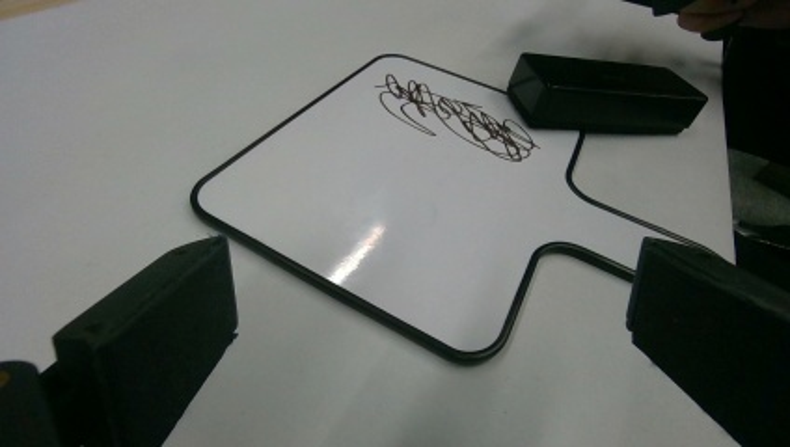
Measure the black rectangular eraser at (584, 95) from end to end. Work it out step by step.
True size: about 12.9 cm
Edge pixels: (507, 87), (702, 108)
Size in pixels = sqrt((702 - 507)^2 + (108 - 87)^2) = 196 px
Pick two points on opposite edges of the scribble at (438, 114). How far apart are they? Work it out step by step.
True size: about 10.6 cm
Edge pixels: (383, 91), (529, 152)
Size in pixels = sqrt((529 - 383)^2 + (152 - 91)^2) = 158 px
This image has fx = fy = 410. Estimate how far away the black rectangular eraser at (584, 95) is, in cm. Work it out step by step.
Distance from the camera = focal length * true size / size in pixels = 410 * 12.9 / 196 = 27.0 cm
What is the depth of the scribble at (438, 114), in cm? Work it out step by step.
Distance from the camera = focal length * true size / size in pixels = 410 * 10.6 / 158 = 27.5 cm
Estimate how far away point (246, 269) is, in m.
0.176
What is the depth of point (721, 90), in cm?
33.8
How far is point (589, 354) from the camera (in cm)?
16.4
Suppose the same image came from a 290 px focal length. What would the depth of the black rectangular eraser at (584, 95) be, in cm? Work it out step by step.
Distance from the camera = focal length * true size / size in pixels = 290 * 12.9 / 196 = 19.1 cm
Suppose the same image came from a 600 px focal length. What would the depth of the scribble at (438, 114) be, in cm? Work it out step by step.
Distance from the camera = focal length * true size / size in pixels = 600 * 10.6 / 158 = 40.3 cm
